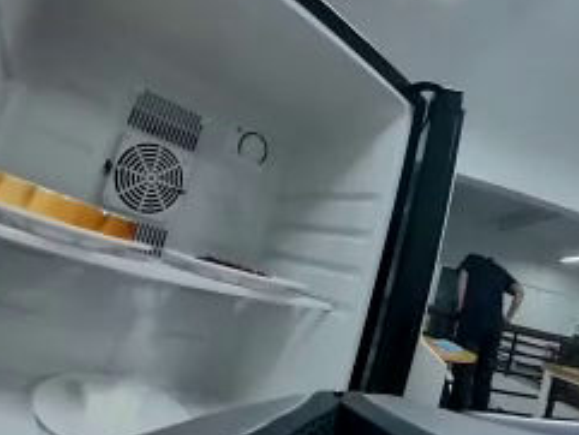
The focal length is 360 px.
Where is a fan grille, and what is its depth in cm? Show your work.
Position in the image: (150, 174)
Endpoints: (123, 203), (171, 155)
Span in the image = √((171 − 123)² + (203 − 155)²) = 68 px
Actual span ≈ 7.7 cm
Depth = focal length × actual span ÷ span in the image = 360 × 7.7 ÷ 68 = 40.8 cm
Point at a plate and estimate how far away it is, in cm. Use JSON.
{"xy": [42, 227], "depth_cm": 19.5}
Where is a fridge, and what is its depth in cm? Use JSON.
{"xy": [106, 46], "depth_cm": 34.7}
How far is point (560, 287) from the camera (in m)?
4.30
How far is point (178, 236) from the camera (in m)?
0.43
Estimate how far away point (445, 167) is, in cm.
37.7
